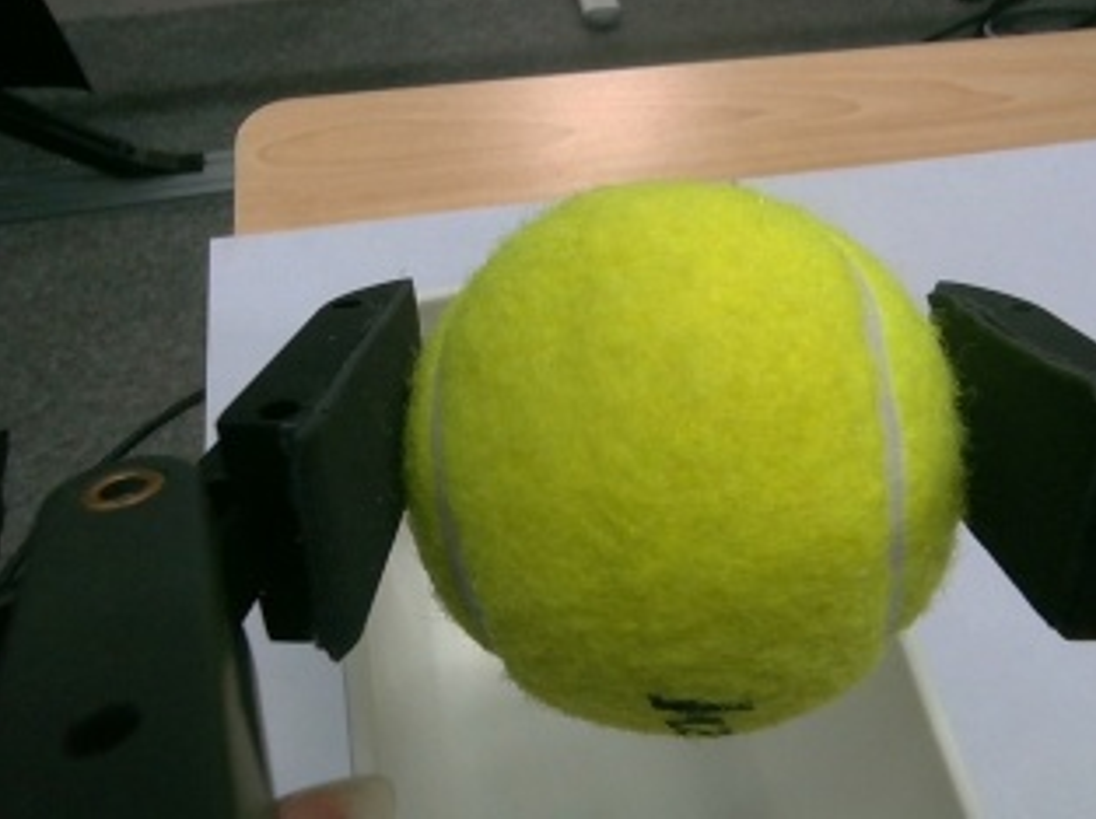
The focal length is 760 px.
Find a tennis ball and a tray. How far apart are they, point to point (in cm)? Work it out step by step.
Tennis ball: at (681, 453), depth ~ 6.1 cm
Tray: at (411, 715), depth ~ 19.7 cm
Gap in the image plane ~ 9.8 cm
Depth gap = 19.7 - 6.1 = 13.6 cm
Straight-line distance = sqrt(gap in the image plane**2 + depth gap**2) = sqrt(9.8**2 + 13.6**2) = 16.8 cm
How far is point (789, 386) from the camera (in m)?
0.063
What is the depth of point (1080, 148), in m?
0.344
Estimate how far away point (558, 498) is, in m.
0.063
